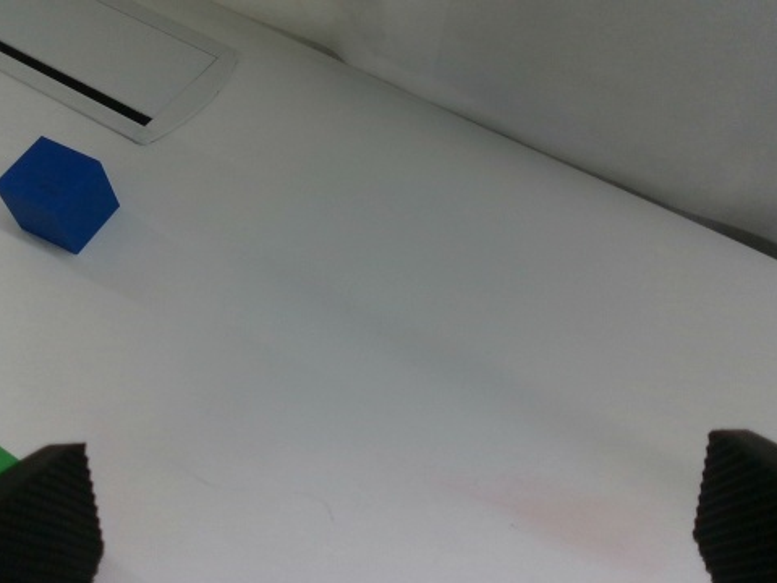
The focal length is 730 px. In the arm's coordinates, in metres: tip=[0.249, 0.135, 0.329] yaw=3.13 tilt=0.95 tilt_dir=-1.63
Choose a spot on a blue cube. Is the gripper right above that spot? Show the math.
Blue cube: pixel (57, 193)
Spot straight below the gripper: below the picture
Error right in the picture ≈ -0.203 m
Error up in the picture ≈ 0.288 m
Picture right, in the arm's axes = (cos(yaw), sin(yaw)) = (cos(3.13), sin(3.13)) = (-1.000, 0.012)
Picture up, in the arm's axes = (-sin(yaw), cos(yaw)) = (-0.012, -1.000)
Move = error right * picture right + error up * picture up = -0.203 * (-1.000, 0.012) + 0.288 * (-0.012, -1.000) = (0.200, -0.290) m
Target = tip + move = (0.249, 0.135) + (0.200, -0.290) = (0.449, -0.155) m
Length of the move = sqrt(0.200^2 + (-0.290)^2) = 0.352 m
Lined up (within 0.02 m)? 0.352 >= 0.02, so no
